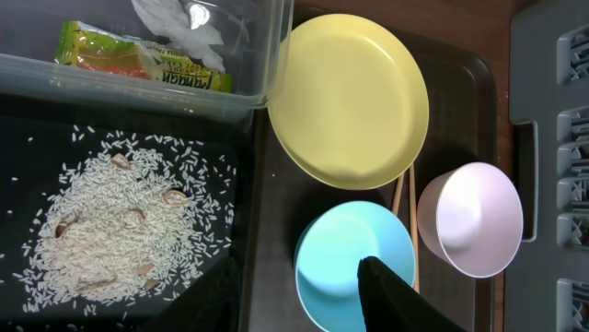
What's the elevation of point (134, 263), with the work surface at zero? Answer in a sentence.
It's 0 millimeters up.
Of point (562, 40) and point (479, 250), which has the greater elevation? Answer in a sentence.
It's point (562, 40).
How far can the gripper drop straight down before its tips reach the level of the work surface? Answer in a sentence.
The drop is 195 millimeters.
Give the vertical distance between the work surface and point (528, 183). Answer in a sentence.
Its height is 23 millimeters.
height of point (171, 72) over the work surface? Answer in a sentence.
Its height is 19 millimeters.
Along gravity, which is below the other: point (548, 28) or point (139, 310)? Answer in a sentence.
It's point (139, 310).
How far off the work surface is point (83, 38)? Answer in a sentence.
Its height is 24 millimeters.
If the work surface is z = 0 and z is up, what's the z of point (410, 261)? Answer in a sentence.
Its height is 44 millimeters.
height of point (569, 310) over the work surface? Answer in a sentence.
Its height is 62 millimeters.
